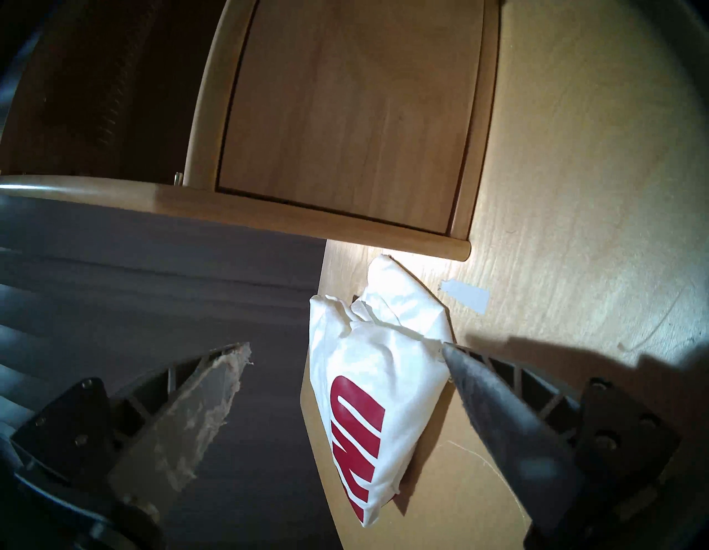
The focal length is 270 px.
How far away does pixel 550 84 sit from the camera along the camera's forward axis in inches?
4.72

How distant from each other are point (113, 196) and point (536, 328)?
215mm

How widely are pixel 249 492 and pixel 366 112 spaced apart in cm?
172.2

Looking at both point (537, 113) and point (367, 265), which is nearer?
point (537, 113)

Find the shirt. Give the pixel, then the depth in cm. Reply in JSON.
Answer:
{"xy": [367, 383], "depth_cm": 19.3}

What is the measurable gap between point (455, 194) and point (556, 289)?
82mm

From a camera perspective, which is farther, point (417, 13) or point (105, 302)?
point (105, 302)

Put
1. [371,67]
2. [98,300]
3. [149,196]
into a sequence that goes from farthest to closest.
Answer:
[98,300]
[371,67]
[149,196]

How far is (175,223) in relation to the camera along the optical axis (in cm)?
89.8

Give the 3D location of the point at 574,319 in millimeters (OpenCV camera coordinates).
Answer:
(100, 20, 107)

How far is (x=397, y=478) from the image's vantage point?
0.608 ft

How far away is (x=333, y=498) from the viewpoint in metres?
0.331

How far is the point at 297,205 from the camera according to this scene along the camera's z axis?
139 mm

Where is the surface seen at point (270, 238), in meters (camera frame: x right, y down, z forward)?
(-0.299, -0.132, 1.004)

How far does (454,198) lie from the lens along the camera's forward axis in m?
0.168

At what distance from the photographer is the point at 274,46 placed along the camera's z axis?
0.114 m

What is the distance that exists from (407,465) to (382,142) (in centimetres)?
22.4

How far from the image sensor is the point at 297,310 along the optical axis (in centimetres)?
108.2
